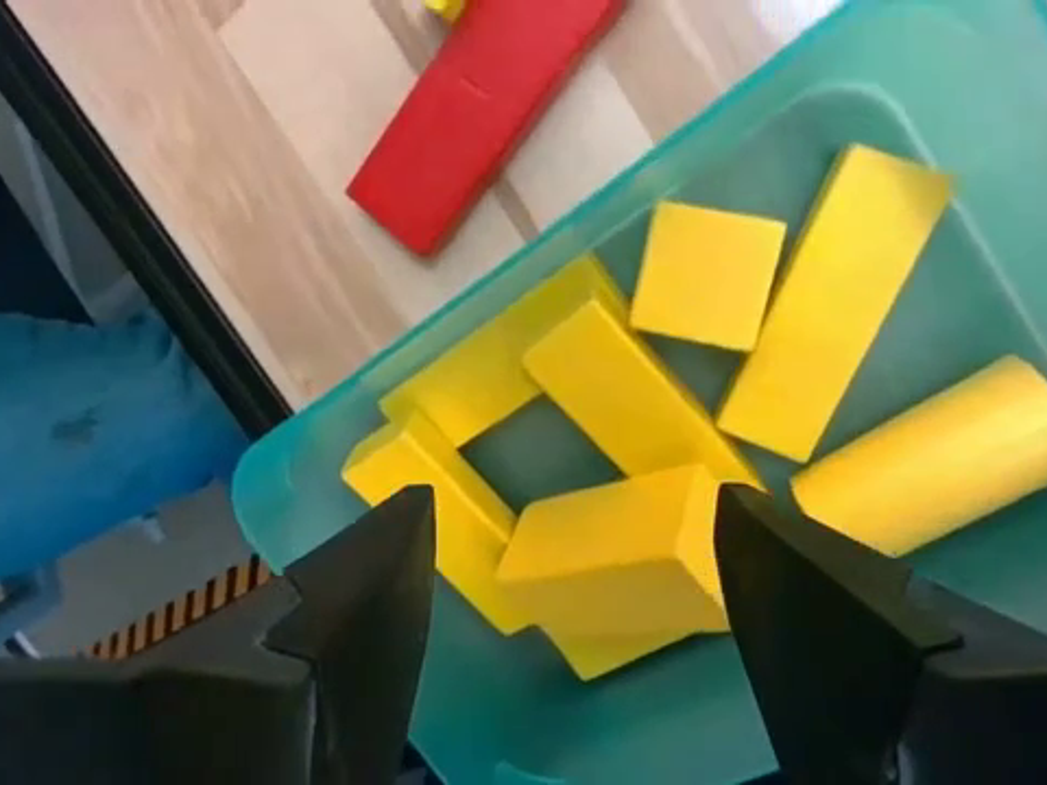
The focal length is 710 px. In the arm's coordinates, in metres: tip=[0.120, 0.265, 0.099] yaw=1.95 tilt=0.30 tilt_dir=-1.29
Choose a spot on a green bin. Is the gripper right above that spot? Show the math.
Green bin: pixel (888, 131)
Spot straight below the gripper: (643, 379)
Error right in the image ≈ 0.052 m
Error up in the image ≈ 0.059 m
Image right, in the arm's axes = (cos(yaw), sin(yaw)) = (cos(1.95), sin(1.95)) = (-0.370, 0.929)
Image up, in the arm's axes = (-sin(yaw), cos(yaw)) = (-0.929, -0.370)
Move = error right * image right + error up * image up = 0.052 * (-0.370, 0.929) + 0.059 * (-0.929, -0.370) = (-0.074, 0.026) m
New position = tip + move = (0.120, 0.265) + (-0.074, 0.026) = (0.046, 0.291) m
Length of the move = sqrt((-0.074)^2 + 0.026^2) = 0.078 m
Lined up (within 0.02 m)? 0.078 >= 0.02, so no
